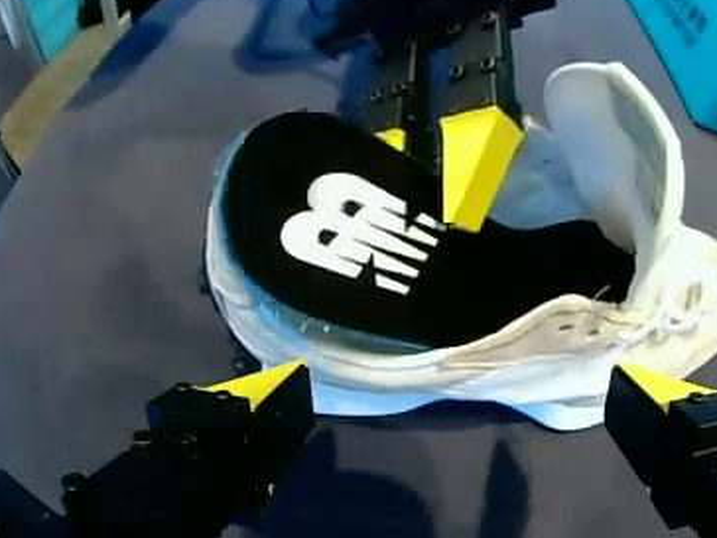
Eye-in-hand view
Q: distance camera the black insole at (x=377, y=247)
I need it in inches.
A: The black insole at (x=377, y=247) sits about 4.7in away.
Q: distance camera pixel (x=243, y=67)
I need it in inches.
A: Pixel (x=243, y=67) sits about 12.9in away.
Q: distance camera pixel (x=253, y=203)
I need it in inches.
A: Pixel (x=253, y=203) sits about 3.8in away.
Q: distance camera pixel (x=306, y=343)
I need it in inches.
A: Pixel (x=306, y=343) sits about 5.3in away.
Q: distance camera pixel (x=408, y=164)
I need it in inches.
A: Pixel (x=408, y=164) sits about 4.9in away.
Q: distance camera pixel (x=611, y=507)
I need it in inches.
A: Pixel (x=611, y=507) sits about 6.7in away.
